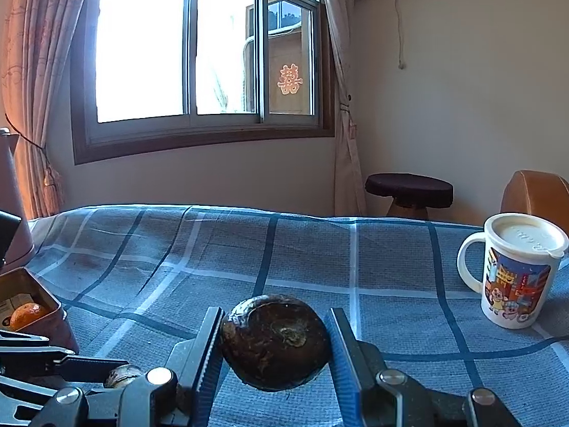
Q: Turn this picture upside down. Is the cartoon mug then on the left or right of the dark brown round fruit near (273, 338)?
A: left
Q: Suppose two grippers wait at opposite side edges of the image. Which one, right or left, has the shorter reach to the cartoon mug?
A: right
Q: If the robot must leave behind whichever item appears nearer the top of the photo, which of the dark brown round fruit near (273, 338) or the cartoon mug does it take?
A: the dark brown round fruit
